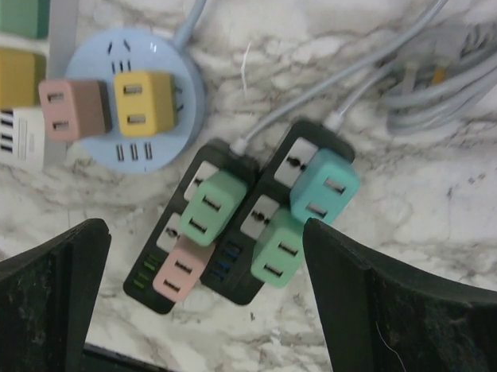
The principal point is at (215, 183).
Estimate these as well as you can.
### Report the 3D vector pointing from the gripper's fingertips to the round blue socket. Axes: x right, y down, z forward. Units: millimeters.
(-61, -115, 99)

